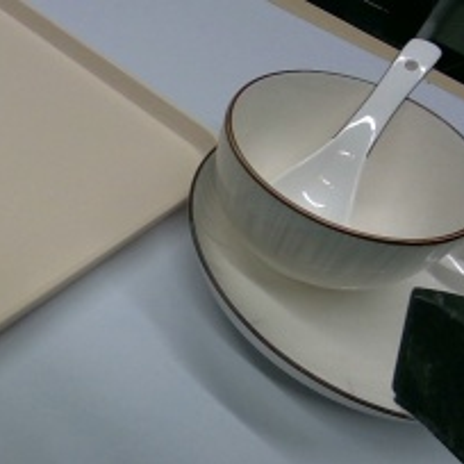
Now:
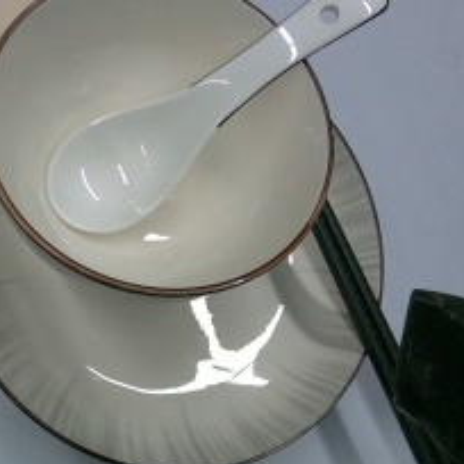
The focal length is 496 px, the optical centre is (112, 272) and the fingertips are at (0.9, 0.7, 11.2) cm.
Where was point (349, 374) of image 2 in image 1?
out of view
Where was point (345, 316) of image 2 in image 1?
out of view
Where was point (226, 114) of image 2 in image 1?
[372, 145]
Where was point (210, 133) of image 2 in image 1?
[363, 161]
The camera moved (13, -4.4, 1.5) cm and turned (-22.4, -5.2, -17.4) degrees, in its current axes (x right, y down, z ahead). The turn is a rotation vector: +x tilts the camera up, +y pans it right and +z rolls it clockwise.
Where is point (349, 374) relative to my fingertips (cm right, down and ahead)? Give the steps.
Same point in image 1: out of view, so can't triangulate
Depth ≈ 19.9 cm
Right of the camera = (x − centre x) × depth ÷ focal length = (349 − 112) × 19.9 ÷ 496 = 9.5 cm
Down from the camera = (y − centre y) × depth ÷ focal length = (374 − 272) × 19.9 ÷ 496 = 4.1 cm
Offset = (right, down, depth) − fingertips = (9.5, 4.1, 19.9) − (0.9, 0.7, 11.2) = (8.6, 3.4, 8.7) cm
Is that point where the fingertips would close? no
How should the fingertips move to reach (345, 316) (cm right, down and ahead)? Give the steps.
Same point in image 1: out of view, so can't triangulate
Depth ≈ 21.3 cm
Right of the camera = (x − centre x) × depth ÷ focal length = (345 − 112) × 21.3 ÷ 496 = 10.0 cm
Down from the camera = (y − centre y) × depth ÷ focal length = (316 − 272) × 21.3 ÷ 496 = 1.9 cm
Offset = (right, down, depth) − fingertips = (10.0, 1.9, 21.3) − (0.9, 0.7, 11.2) = (9.1, 1.2, 10.1) cm
Is that point where the fingertips would close? no
